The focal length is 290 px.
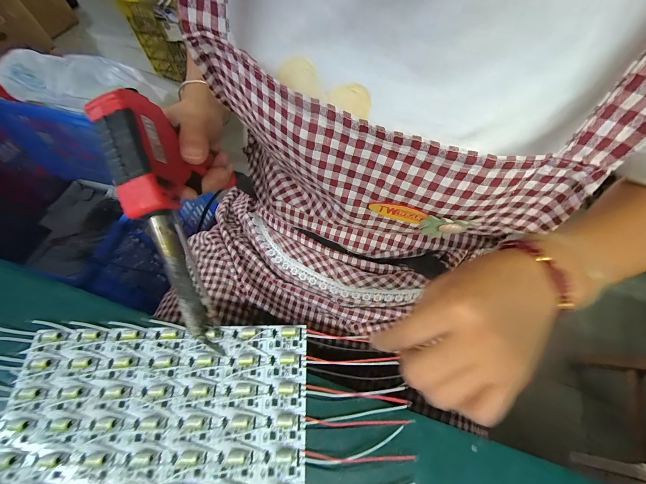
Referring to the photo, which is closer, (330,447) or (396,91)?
(396,91)

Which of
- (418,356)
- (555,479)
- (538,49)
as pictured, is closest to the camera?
(538,49)

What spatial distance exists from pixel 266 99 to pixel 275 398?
22.4 centimetres

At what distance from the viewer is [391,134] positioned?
0.515ft

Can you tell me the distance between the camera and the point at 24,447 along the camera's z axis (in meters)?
0.219

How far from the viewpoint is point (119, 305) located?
0.863 ft

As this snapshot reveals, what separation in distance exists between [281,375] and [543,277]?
0.210 metres

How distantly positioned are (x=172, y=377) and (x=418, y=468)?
207 millimetres

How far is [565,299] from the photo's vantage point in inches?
7.43

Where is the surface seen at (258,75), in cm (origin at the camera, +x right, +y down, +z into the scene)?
(-3.8, -9.8, 16.7)

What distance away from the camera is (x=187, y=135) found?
23.0 cm

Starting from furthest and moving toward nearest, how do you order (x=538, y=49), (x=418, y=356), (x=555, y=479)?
1. (x=555, y=479)
2. (x=418, y=356)
3. (x=538, y=49)

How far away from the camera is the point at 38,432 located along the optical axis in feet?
0.736

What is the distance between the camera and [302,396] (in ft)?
0.767

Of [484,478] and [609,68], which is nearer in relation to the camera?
[609,68]

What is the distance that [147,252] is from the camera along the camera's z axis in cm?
77.9

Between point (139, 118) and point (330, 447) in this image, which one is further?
point (330, 447)

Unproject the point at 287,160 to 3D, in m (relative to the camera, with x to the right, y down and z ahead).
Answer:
(-0.027, -0.061, 0.214)

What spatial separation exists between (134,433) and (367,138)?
27.8 cm

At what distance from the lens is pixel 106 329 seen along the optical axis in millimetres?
258

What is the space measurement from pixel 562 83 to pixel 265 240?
0.977 ft

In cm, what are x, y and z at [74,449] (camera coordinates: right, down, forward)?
(-19.0, 15.9, 21.8)

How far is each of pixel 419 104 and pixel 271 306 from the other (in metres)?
0.274
